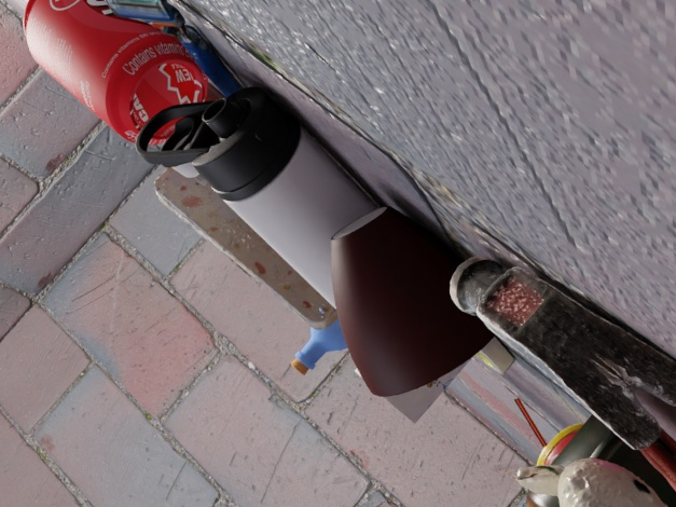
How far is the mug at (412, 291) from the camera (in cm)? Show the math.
Edges: (364, 216), (437, 381)
Real size ≈ 10.5 cm
Apparent size = √((437 - 364)² + (381 - 216)²) = 180 px
Focal length ≈ 990 px
Depth = focal length · real size / apparent size = 990 · 10.5 / 180 = 57.8 cm
